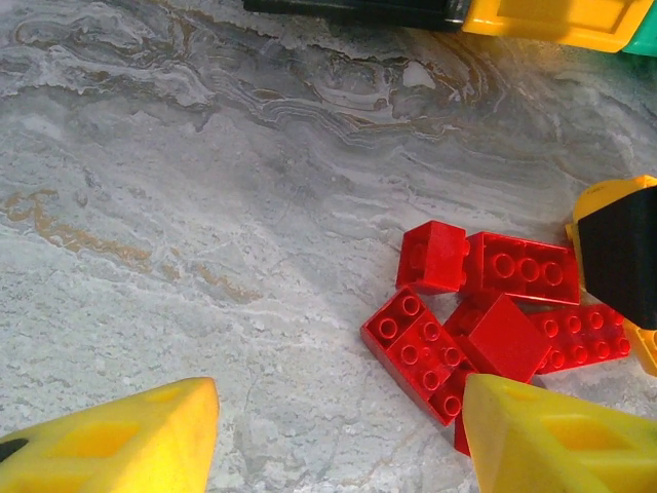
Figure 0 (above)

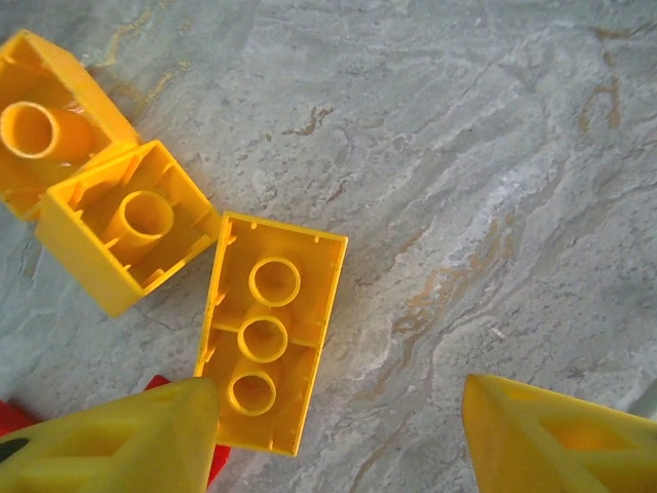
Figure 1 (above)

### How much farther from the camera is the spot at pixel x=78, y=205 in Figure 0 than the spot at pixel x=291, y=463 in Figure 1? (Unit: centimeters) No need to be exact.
4 centimetres

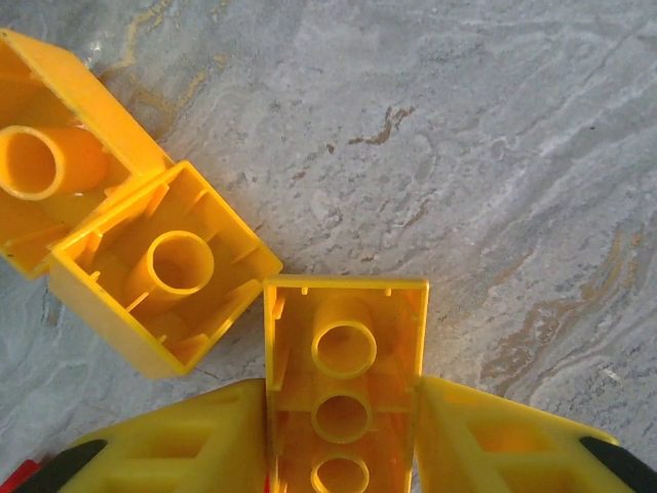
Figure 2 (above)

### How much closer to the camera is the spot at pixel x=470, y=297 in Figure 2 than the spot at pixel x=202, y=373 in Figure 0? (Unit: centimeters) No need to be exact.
8 centimetres

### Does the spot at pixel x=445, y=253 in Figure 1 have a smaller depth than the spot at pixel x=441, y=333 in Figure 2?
no

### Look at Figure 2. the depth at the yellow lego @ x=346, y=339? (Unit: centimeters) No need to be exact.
9 centimetres

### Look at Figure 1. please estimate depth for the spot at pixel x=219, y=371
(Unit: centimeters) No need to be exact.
11 centimetres

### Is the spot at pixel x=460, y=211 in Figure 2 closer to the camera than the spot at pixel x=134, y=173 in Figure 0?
yes

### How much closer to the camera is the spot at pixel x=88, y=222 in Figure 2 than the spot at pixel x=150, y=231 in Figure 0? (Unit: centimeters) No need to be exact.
11 centimetres

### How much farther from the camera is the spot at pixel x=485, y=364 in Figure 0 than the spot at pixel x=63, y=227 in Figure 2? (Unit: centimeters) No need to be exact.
11 centimetres

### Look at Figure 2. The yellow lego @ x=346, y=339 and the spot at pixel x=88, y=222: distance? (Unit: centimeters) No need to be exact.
6 centimetres

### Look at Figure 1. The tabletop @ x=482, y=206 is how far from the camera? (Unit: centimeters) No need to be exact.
13 centimetres

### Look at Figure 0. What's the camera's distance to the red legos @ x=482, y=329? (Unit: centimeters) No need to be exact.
19 centimetres

